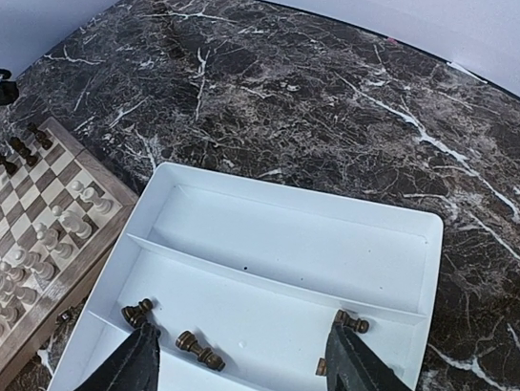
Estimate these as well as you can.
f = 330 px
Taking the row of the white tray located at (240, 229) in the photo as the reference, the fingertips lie below it.
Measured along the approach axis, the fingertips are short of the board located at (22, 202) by 9.7 inches.
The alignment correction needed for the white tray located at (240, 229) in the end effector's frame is 0.1 inches to the left and 3.3 inches down.
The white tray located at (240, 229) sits 8.0 inches from the gripper's fingertips.
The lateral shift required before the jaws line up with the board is 11.2 inches to the left.
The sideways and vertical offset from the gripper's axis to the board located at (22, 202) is 11.2 inches to the left and 3.7 inches down.
